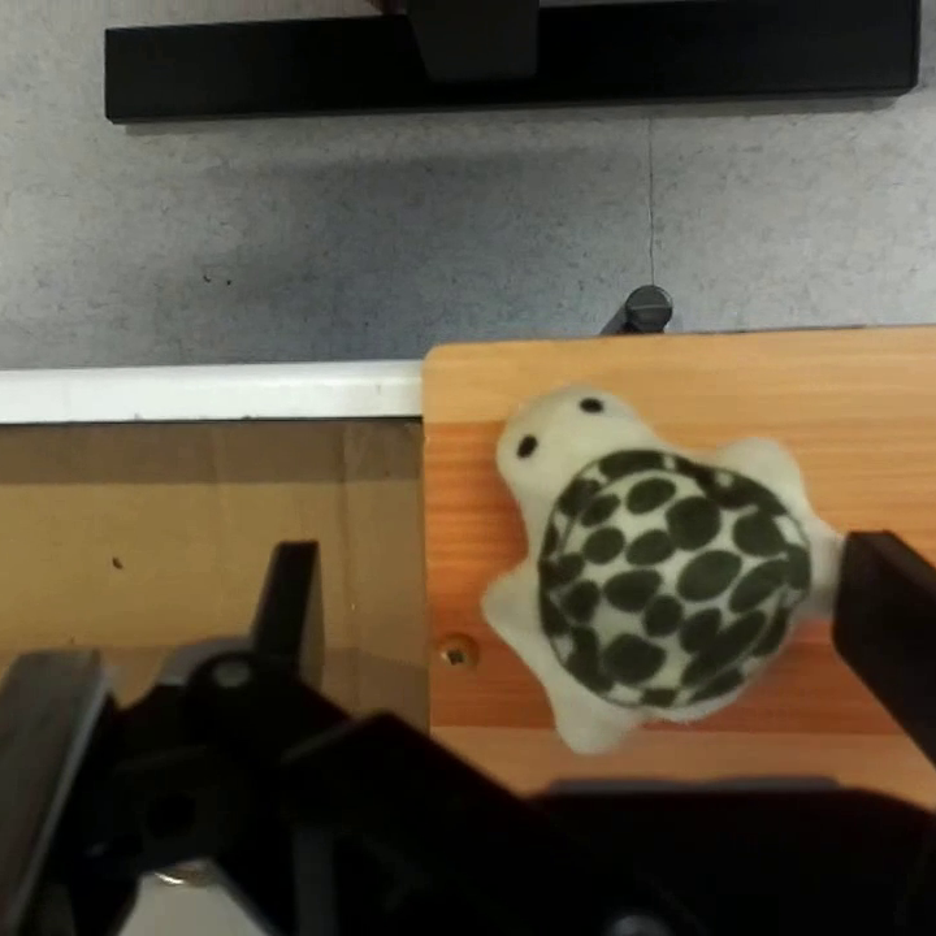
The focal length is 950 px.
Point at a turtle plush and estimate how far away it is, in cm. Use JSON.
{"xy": [670, 580], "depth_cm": 16.4}
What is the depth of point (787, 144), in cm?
73.3
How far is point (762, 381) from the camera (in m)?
0.188
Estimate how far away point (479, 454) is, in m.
0.198
